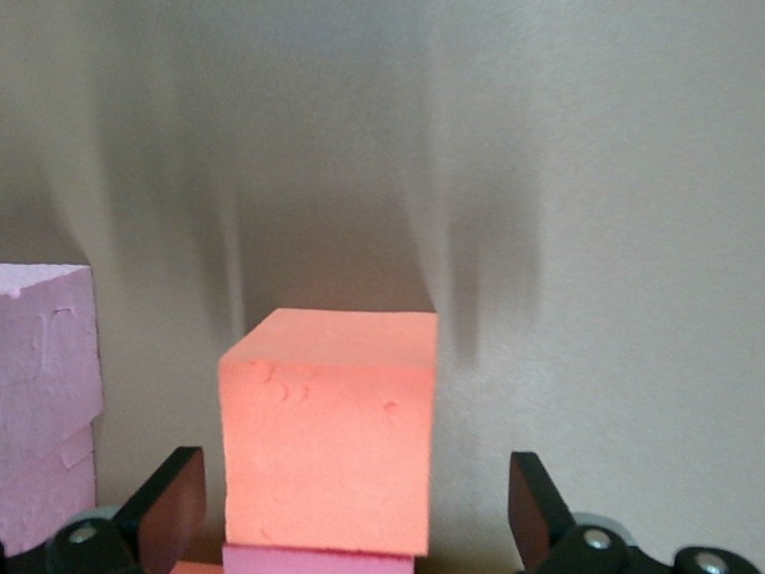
how far to the orange cube at (329, 427) from the fingertips
approx. 1.1 in
